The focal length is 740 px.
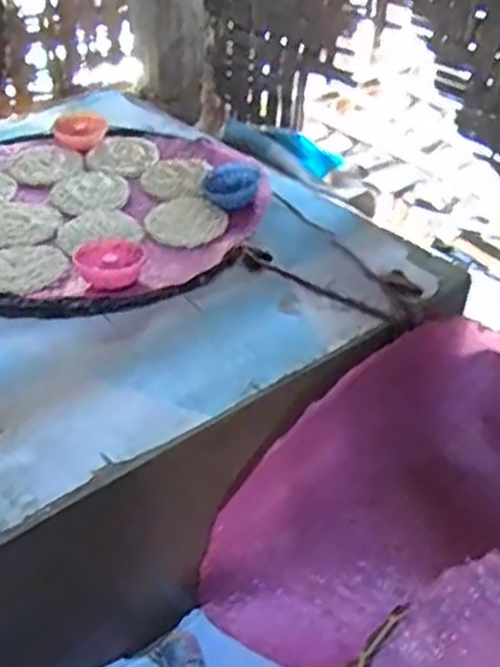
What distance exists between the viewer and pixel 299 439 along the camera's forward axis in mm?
650

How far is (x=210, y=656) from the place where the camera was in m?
0.644

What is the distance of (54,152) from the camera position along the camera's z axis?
2.734 ft

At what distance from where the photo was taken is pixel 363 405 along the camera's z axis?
0.678 meters

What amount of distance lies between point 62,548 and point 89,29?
90.7cm

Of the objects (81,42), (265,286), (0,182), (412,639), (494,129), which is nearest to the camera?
(412,639)

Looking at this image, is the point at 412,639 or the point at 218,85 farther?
the point at 218,85

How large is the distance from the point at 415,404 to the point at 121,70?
796mm

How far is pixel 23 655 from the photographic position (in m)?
0.519

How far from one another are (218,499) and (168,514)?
1.93 inches

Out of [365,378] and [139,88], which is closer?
[365,378]

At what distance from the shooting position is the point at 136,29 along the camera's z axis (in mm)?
1168

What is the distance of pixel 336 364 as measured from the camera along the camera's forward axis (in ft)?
1.936

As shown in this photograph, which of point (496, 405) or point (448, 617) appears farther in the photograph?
point (496, 405)

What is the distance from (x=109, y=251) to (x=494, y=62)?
0.498 m

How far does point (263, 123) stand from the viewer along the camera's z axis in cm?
117.9

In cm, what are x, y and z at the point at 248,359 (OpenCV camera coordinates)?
(-0.2, 2.1, 58.1)

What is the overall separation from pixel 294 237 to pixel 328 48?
1.434 feet

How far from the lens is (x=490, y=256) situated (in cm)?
98.9

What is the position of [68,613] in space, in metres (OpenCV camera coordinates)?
(-0.134, 0.208, 0.532)

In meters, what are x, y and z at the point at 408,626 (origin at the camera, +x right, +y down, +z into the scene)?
(0.094, 0.173, 0.439)

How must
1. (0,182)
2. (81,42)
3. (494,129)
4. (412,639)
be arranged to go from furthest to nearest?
(81,42) > (494,129) > (0,182) > (412,639)

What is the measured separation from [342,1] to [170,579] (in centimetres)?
75.5
